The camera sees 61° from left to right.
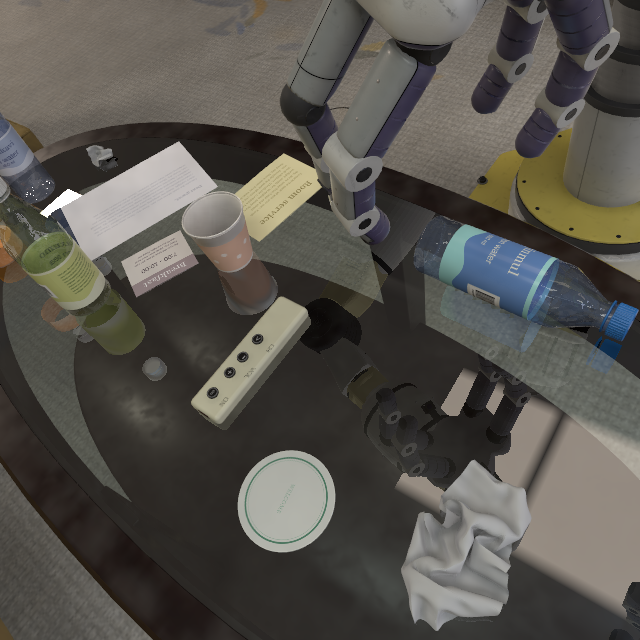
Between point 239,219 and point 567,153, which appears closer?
point 239,219

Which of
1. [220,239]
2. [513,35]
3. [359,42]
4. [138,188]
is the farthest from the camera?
[138,188]

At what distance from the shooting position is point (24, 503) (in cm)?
115.2

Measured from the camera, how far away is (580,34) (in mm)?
338

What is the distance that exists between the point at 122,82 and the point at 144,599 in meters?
2.056

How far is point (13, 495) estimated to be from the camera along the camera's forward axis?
1.168 m

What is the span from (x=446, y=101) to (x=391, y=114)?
1.456 meters

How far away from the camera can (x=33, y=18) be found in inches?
102.42

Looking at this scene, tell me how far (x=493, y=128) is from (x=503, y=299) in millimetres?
1134

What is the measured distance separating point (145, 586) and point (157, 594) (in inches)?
0.58

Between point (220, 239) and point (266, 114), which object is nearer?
point (220, 239)

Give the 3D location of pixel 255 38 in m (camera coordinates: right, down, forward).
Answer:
(-0.244, -1.064, 2.059)

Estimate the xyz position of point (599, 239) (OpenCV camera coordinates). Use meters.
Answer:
(0.532, -0.153, 1.037)

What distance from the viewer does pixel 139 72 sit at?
2.095 m

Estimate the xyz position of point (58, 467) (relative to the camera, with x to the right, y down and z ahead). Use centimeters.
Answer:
(-27.8, 15.7, 58.0)

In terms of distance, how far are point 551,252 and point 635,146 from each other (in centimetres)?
51.0

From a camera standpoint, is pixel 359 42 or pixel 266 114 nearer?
pixel 359 42

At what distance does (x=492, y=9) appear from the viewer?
1840 millimetres

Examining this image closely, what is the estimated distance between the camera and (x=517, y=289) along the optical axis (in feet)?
1.723

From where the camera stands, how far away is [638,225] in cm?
103.6

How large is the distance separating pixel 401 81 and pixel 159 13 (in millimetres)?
2494

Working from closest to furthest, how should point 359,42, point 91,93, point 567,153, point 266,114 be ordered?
point 359,42
point 567,153
point 266,114
point 91,93

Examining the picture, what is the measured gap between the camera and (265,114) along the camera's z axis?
176.8cm
